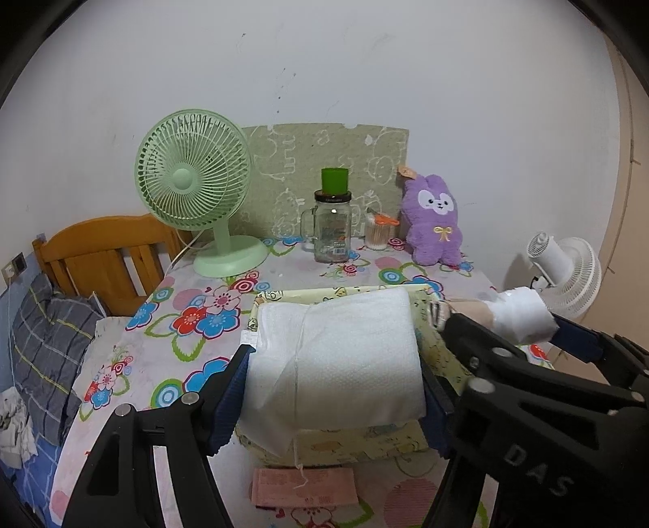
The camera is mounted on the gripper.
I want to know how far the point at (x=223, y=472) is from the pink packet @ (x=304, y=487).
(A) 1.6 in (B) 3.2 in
(B) 3.2 in
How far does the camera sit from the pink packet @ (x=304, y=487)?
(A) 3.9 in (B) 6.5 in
(B) 6.5 in
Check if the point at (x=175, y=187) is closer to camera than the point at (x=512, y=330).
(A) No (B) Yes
(A) No
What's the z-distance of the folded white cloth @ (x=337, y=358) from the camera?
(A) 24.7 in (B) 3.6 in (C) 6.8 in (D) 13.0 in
(B) 3.6 in
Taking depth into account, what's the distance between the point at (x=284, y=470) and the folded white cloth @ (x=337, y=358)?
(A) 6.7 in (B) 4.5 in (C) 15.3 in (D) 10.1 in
(A) 6.7 in
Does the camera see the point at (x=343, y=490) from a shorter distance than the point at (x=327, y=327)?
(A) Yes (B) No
(B) No
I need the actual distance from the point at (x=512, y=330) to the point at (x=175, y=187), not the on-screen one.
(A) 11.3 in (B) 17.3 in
(B) 17.3 in
